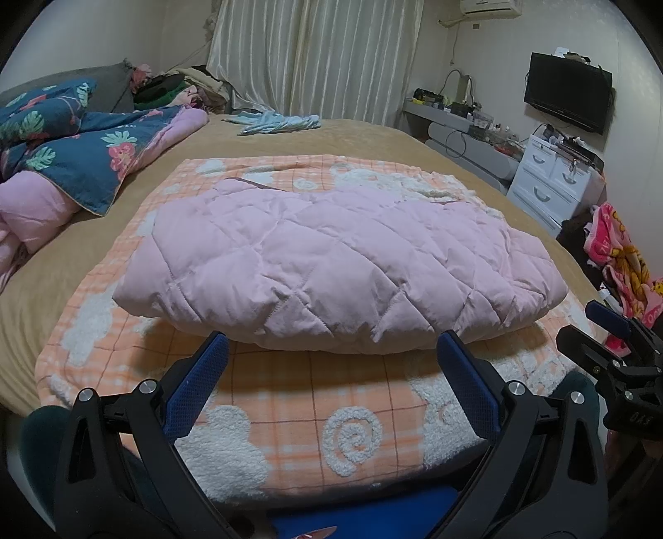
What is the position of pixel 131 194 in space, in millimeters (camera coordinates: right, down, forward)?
(-557, -196, 535)

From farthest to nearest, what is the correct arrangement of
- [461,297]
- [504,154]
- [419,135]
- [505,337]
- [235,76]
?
[419,135] > [235,76] > [504,154] > [505,337] > [461,297]

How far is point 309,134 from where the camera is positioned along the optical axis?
1.14m

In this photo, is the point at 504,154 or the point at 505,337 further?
the point at 504,154

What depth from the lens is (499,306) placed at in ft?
0.82

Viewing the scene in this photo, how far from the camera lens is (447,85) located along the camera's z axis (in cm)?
231.1

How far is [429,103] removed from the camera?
243.0 centimetres

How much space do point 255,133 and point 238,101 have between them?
169.6 cm

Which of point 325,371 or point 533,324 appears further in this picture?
point 533,324

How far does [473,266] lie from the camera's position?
0.906 ft

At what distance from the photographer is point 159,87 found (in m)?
1.29

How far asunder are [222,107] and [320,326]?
2626mm

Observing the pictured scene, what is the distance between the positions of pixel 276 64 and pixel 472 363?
9.747 feet

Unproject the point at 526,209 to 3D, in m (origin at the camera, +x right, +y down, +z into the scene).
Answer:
(1.298, -0.362, 1.302)

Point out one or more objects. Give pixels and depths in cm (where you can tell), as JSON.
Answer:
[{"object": "bed", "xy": [352, 138], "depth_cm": 117.8}, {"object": "floral duvet", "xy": [62, 153]}]

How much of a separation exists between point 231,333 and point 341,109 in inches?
117.26

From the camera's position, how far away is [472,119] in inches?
77.04

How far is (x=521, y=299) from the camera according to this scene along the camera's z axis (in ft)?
0.85
